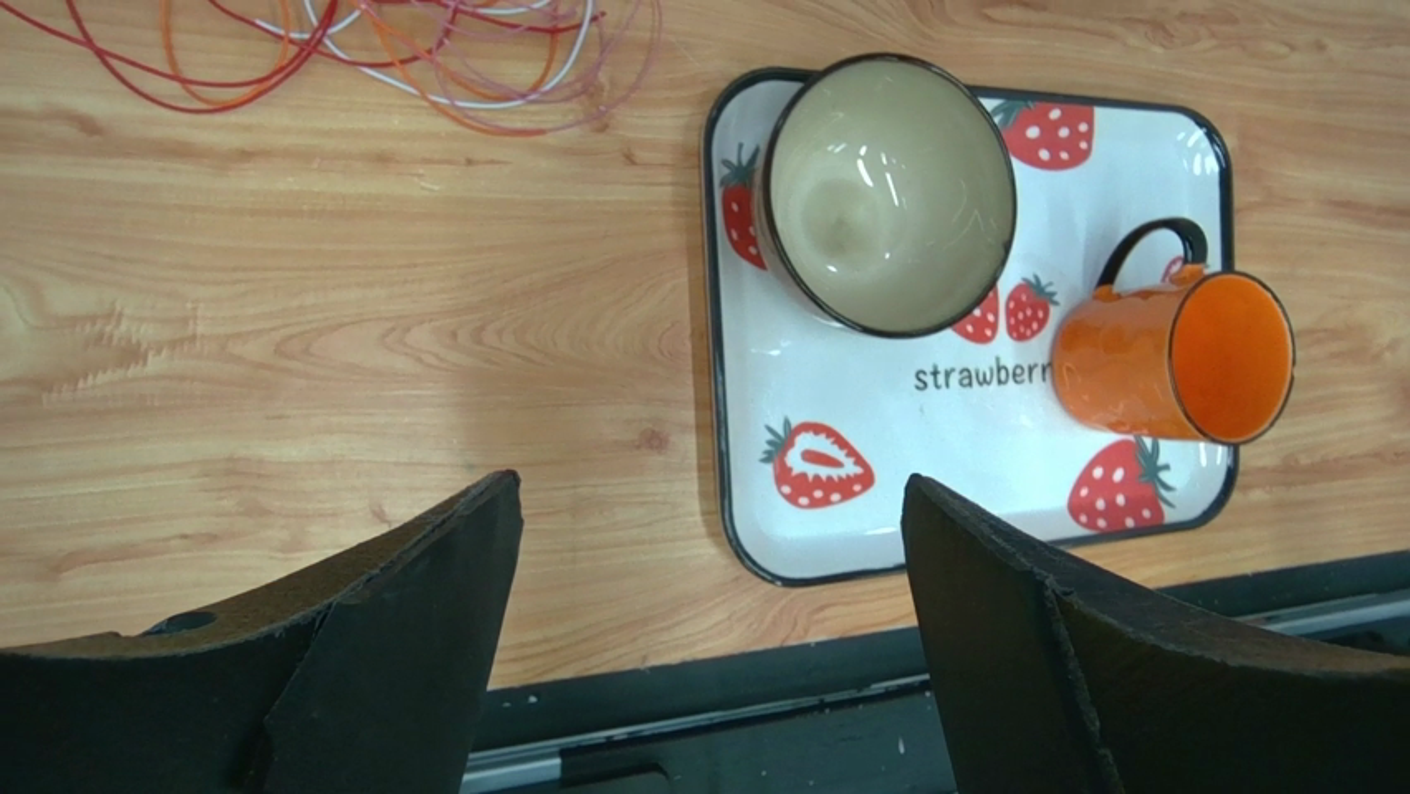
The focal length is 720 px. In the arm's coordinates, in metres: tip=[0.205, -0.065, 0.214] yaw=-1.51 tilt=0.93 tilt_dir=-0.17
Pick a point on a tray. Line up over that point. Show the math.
Tray: at (869, 409)
Spot straight below the gripper: (586, 444)
Offset right in the image: about 0.155 m
Offset up in the image: about 0.021 m
Image right, in the arm's axes = (cos(yaw), sin(yaw)) = (cos(-1.51), sin(-1.51)) = (0.061, -0.998)
Image up, in the arm's axes = (-sin(yaw), cos(yaw)) = (0.998, 0.061)
Move = offset right * image right + offset up * image up = 0.155 * (0.061, -0.998) + 0.021 * (0.998, 0.061) = (0.030, -0.153) m
Goal = tip + move = (0.205, -0.065) + (0.030, -0.153) = (0.235, -0.218) m
Length of the move = sqrt(0.030^2 + (-0.153)^2) = 0.156 m
Already lined up (within 0.02 m)? 0.156 >= 0.02, so no
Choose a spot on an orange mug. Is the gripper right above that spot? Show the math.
Orange mug: at (1192, 371)
Spot straight below the gripper: (586, 444)
Offset right in the image: about 0.331 m
Offset up in the image: about 0.045 m
Image right, in the arm's axes = (cos(yaw), sin(yaw)) = (cos(-1.51), sin(-1.51)) = (0.061, -0.998)
Image up, in the arm's axes = (-sin(yaw), cos(yaw)) = (0.998, 0.061)
Move = offset right * image right + offset up * image up = 0.331 * (0.061, -0.998) + 0.045 * (0.998, 0.061) = (0.065, -0.328) m
Goal = tip + move = (0.205, -0.065) + (0.065, -0.328) = (0.270, -0.393) m
Length of the move = sqrt(0.065^2 + (-0.328)^2) = 0.334 m
Lined up (within 0.02 m)? 0.334 >= 0.02, so no
